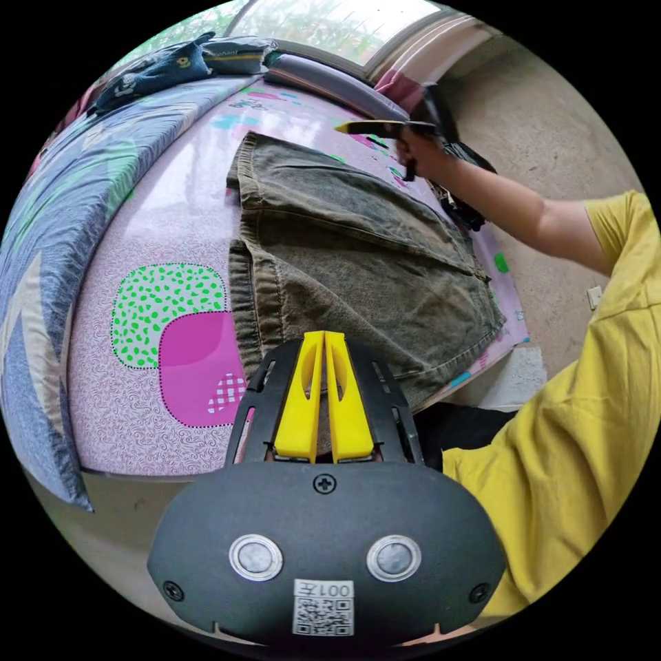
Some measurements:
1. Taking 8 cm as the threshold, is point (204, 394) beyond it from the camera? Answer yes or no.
Yes
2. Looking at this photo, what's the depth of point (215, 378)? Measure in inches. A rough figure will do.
About 7 in
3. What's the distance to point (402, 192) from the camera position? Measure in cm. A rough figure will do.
About 51 cm
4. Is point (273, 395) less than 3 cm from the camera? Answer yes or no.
No
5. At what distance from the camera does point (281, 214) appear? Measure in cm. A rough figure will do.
About 26 cm
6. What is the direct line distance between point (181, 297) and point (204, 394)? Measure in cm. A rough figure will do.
About 12 cm
